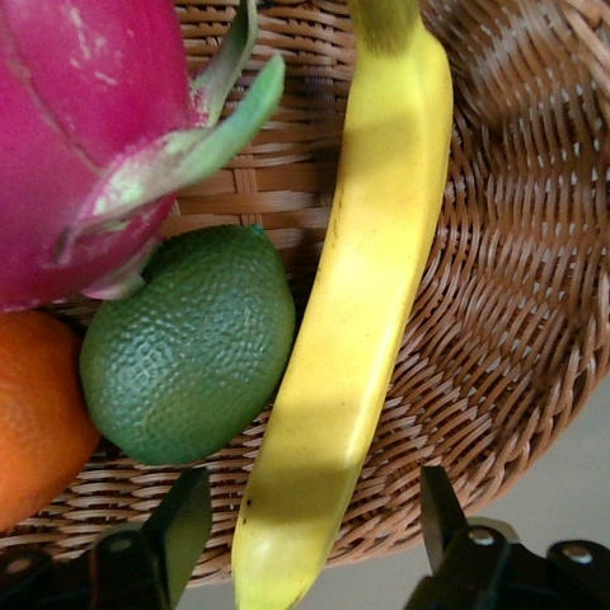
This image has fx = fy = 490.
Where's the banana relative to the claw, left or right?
right
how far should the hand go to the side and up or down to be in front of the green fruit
3.6 centimeters left, 5.0 centimeters up
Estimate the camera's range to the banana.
15.9 centimeters
